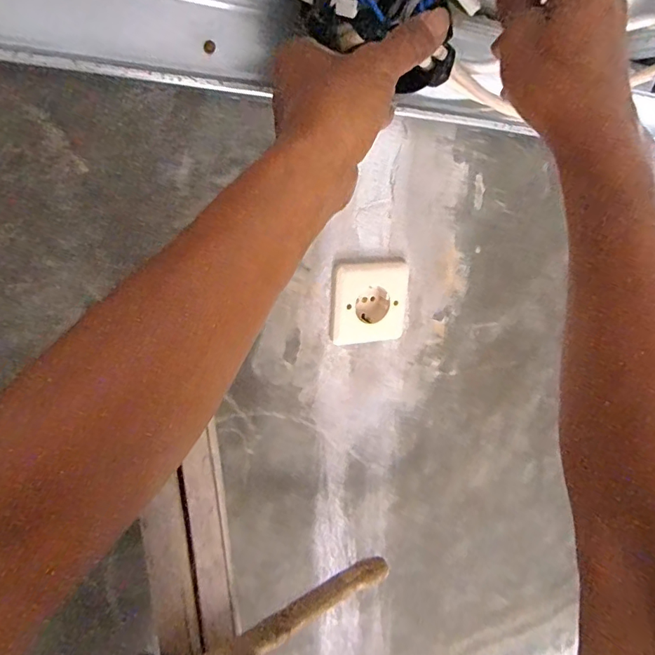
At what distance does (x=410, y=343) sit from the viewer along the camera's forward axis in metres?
0.497

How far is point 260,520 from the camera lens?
0.491 m

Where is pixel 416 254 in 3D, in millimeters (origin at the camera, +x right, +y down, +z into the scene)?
(88, -73, 462)

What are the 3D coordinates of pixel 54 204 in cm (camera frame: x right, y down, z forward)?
(-19.5, -8.8, 33.1)

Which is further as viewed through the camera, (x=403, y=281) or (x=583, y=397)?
(x=403, y=281)

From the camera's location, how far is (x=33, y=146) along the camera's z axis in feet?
1.031

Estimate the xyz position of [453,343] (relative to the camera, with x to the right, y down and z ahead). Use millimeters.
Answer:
(141, 18, 519)

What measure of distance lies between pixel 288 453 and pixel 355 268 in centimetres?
20.1

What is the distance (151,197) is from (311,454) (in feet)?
0.971

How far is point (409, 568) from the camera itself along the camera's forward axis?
0.617 metres

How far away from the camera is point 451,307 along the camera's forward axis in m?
0.503

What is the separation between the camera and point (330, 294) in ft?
1.435

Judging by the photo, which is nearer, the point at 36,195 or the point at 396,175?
the point at 36,195

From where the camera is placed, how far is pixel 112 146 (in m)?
0.329

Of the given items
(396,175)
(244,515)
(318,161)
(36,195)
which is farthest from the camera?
(244,515)

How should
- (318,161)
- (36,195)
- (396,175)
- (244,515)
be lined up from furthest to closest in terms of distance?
(244,515)
(396,175)
(36,195)
(318,161)

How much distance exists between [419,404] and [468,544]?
257mm

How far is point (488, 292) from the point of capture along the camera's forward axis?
519mm

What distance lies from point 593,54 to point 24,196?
36.5cm

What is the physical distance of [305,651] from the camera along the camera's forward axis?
1.899 feet

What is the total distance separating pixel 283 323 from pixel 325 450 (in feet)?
0.513
